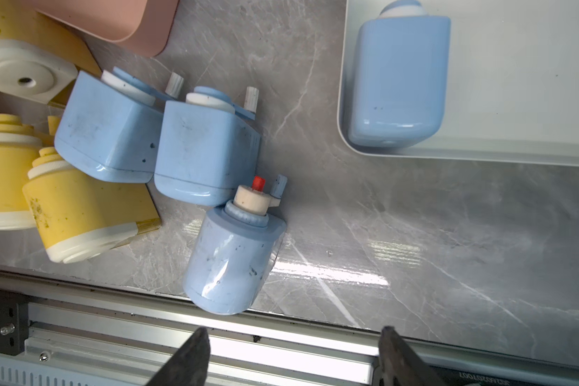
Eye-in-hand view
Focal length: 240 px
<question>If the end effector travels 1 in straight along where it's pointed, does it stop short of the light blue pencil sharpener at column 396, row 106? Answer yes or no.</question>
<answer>Yes</answer>
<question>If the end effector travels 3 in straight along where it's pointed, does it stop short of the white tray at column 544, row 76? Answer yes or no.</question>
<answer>Yes</answer>
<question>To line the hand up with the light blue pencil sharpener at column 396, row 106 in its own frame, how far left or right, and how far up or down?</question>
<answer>2.3 in to the right, 2.9 in up</answer>
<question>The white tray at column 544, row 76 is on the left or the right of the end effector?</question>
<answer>Right</answer>
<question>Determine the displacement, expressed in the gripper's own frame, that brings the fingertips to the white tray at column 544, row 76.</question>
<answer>8.1 in to the right, 3.5 in up, 6.3 in forward</answer>
